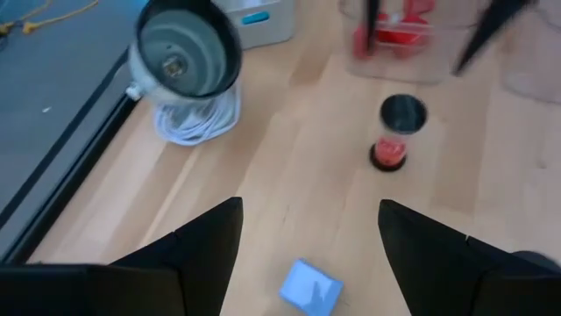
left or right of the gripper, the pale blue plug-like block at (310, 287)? right
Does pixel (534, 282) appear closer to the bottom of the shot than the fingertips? yes
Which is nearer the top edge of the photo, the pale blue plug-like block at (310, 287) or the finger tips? the finger tips
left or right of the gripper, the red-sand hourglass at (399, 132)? right
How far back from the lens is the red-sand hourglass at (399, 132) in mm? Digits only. 276
